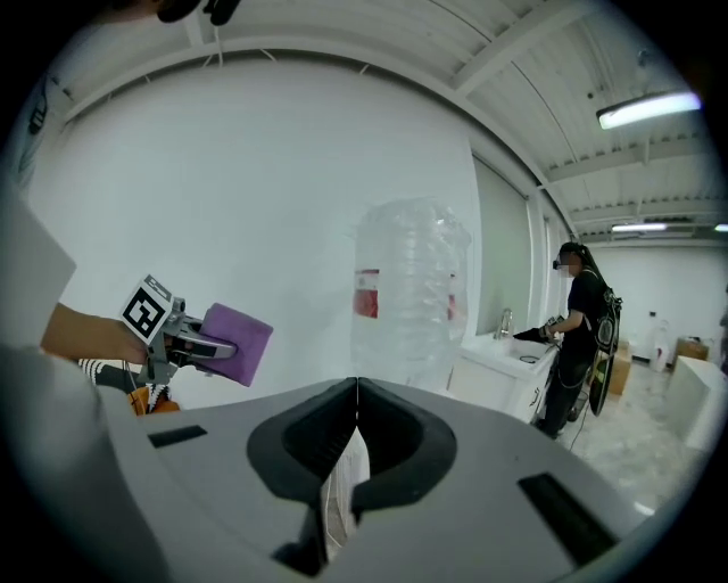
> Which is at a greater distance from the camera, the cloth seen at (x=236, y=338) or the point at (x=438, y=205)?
The point at (x=438, y=205).
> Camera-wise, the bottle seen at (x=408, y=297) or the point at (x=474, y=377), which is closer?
The bottle seen at (x=408, y=297).
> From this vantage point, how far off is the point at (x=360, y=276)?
Around 0.369 meters.
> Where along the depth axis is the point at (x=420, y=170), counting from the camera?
Around 0.876 meters.
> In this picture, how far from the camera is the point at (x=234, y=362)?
Around 0.245 meters.
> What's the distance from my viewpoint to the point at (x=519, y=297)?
Around 1.511 meters.
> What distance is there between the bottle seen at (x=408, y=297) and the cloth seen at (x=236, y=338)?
Around 0.321 meters.
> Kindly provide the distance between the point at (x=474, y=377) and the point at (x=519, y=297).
Around 1.357 meters.
